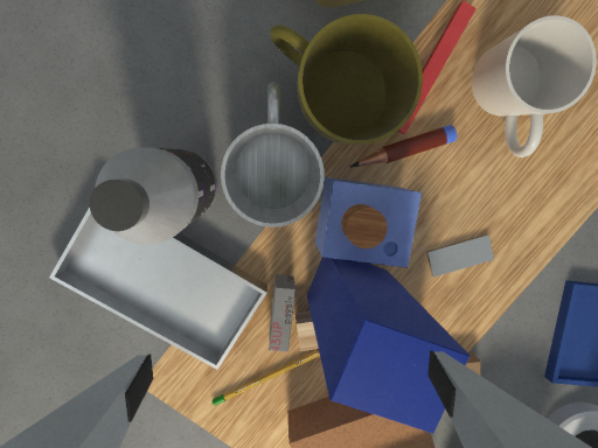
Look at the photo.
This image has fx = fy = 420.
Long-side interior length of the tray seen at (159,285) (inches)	6.9in
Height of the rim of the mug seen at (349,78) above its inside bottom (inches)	3.0in
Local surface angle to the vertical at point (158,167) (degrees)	31°
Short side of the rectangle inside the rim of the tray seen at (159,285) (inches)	3.4in
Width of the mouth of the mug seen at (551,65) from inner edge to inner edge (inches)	2.8in
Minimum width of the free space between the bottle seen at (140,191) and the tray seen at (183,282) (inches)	0.4in
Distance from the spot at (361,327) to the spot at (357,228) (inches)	4.3in
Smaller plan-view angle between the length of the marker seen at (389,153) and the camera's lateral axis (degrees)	18°
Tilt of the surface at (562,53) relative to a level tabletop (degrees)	87°
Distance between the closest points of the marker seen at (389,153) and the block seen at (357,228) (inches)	0.5in
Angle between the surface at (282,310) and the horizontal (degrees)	0°
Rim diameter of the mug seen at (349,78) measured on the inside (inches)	3.6in
